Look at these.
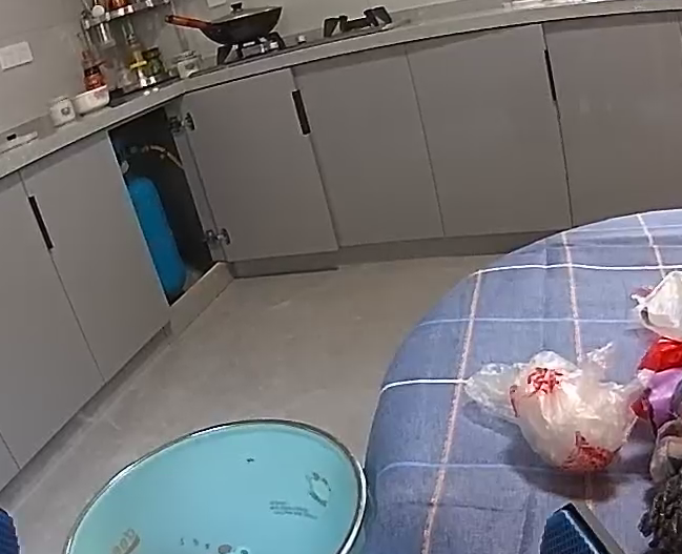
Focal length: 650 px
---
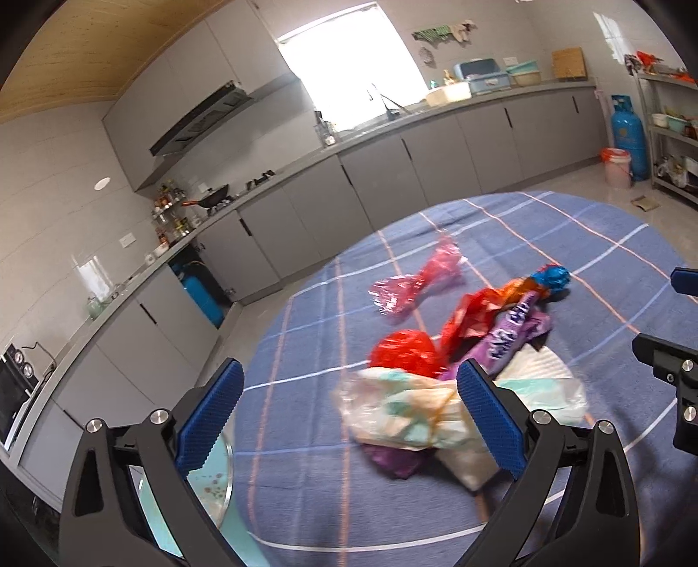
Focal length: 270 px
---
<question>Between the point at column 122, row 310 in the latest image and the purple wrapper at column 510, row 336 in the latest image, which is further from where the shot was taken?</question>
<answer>the point at column 122, row 310 in the latest image</answer>
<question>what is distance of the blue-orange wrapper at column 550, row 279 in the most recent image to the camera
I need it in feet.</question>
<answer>0.7 feet</answer>
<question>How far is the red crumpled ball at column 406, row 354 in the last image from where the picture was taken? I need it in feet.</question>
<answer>0.7 feet</answer>
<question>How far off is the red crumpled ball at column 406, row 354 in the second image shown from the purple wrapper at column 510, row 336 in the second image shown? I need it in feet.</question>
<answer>0.3 feet</answer>
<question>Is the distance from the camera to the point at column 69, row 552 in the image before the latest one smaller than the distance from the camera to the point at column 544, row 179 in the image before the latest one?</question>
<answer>yes</answer>
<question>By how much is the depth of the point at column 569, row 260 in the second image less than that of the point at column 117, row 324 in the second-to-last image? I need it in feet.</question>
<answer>5.3 feet</answer>
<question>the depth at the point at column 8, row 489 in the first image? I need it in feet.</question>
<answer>4.7 feet</answer>
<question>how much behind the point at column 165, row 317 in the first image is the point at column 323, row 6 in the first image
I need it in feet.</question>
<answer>1.4 feet</answer>
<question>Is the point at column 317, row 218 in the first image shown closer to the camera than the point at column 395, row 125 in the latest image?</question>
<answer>no</answer>
